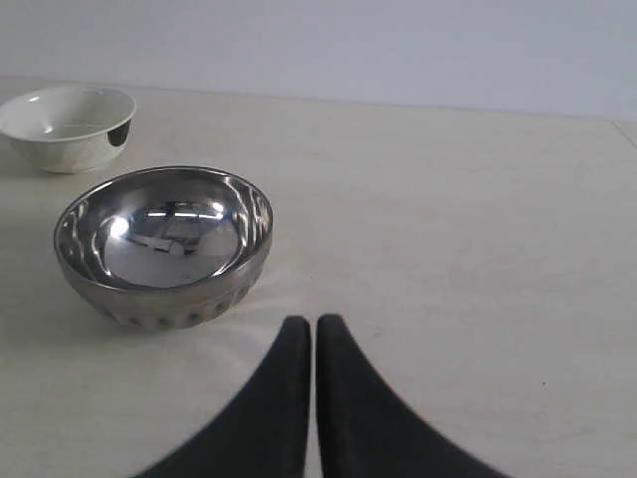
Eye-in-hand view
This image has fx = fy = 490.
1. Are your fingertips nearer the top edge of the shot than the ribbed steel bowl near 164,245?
no
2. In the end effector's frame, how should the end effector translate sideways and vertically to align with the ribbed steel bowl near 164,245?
118 mm to the left, 85 mm down
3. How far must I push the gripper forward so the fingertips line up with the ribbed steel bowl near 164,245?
approximately 261 mm
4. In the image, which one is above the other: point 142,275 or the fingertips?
point 142,275
